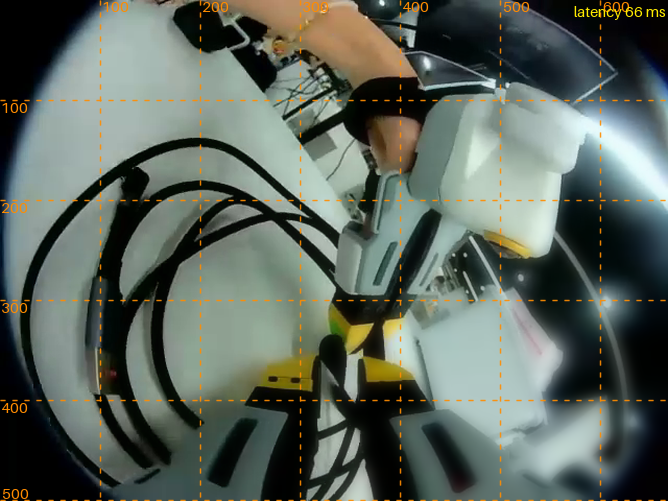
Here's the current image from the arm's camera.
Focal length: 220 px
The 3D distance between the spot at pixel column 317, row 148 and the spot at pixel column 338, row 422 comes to 188.2 centimetres.
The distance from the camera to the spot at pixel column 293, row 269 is 15.7 centimetres.
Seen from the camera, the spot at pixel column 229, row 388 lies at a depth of 6.8 centimetres.
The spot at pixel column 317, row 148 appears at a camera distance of 170.9 centimetres.
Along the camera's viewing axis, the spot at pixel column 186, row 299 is 6.9 centimetres out.
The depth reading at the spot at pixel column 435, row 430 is 4.5 centimetres.
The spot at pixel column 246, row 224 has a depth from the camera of 12.1 centimetres.
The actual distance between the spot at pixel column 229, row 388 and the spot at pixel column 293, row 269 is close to 10.0 centimetres.
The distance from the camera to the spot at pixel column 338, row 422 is 11.7 centimetres.
